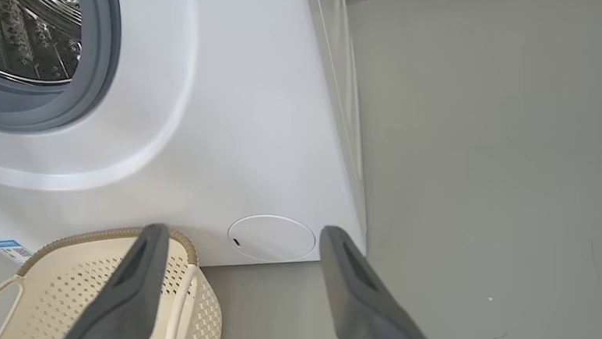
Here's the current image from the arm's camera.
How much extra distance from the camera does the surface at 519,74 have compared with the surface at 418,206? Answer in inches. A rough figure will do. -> 5 in
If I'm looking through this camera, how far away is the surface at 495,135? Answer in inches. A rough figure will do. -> 23 in
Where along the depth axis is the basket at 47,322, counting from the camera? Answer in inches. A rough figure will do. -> 18 in
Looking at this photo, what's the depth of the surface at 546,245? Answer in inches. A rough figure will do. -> 18 in
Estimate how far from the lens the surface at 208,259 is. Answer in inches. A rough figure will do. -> 20 in
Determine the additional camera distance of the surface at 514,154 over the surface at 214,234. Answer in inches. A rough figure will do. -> 3 in
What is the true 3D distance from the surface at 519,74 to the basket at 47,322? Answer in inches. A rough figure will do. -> 31 in
